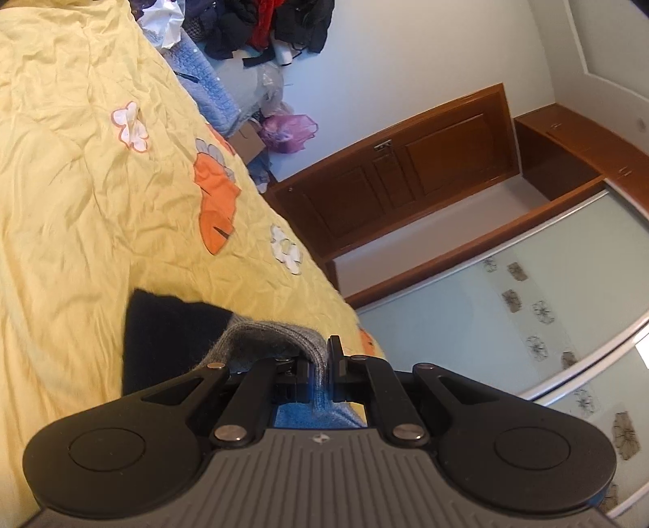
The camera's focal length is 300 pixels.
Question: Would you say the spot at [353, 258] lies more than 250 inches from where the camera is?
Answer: Nope

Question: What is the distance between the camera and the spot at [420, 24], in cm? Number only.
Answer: 149.6

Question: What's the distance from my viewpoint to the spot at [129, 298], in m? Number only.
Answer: 0.207

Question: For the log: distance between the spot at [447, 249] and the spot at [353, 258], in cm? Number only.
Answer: 85.8

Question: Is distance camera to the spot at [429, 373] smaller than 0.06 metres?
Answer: Nope

